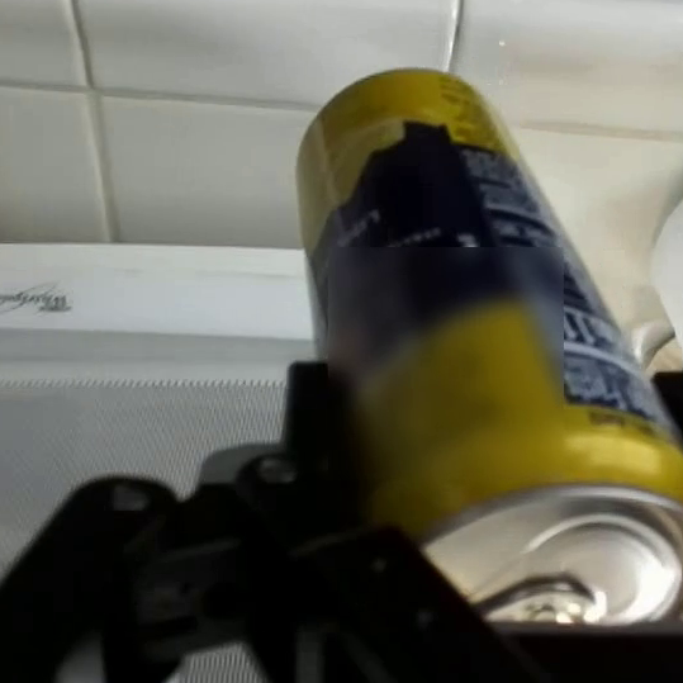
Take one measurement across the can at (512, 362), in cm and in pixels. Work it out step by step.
Actual span ≈ 4.7 cm
Endpoints: (357, 451), (605, 309)
Span in the image = √((605 − 357)² + (451 − 309)²) = 286 px
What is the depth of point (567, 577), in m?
0.130
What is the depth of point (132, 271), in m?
0.413
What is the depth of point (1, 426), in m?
0.374
